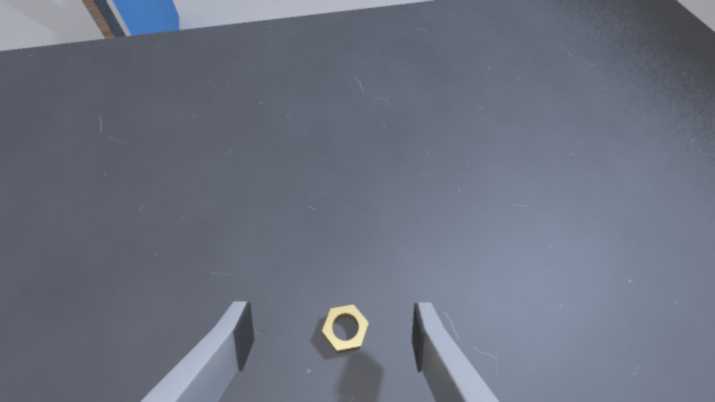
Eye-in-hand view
Operator: I need the actual distance from the point at (144,159) to the point at (16,24), not the on-screen one. Roughly is fine.
Robot: ~216 cm
Operator: How far apart, point to point, are the point at (699,139) and the nut near (337,316)? Roughly is fine.
Robot: ~28 cm
Operator: Hey, which is nearer the camera, the nut near (337,316) or the point at (7,1)?
Robot: the nut near (337,316)
